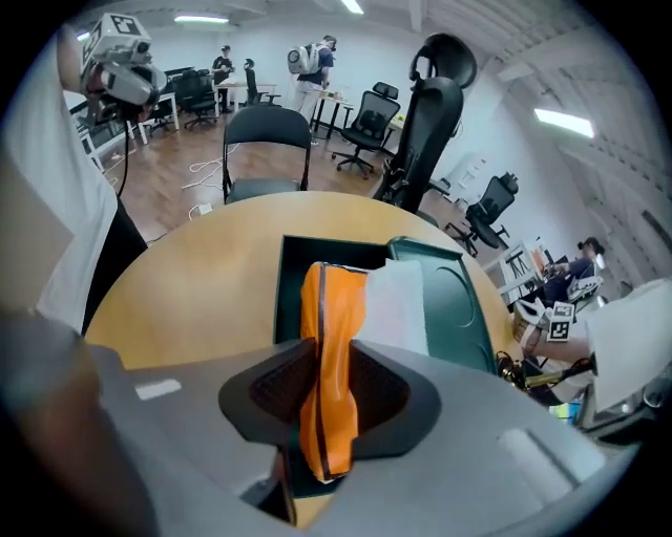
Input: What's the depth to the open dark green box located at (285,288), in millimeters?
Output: around 184mm
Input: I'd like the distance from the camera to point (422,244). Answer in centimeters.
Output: around 19.0cm
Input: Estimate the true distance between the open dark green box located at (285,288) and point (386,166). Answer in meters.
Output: around 0.616m
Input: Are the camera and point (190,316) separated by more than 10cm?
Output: yes
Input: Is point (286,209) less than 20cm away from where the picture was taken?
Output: no
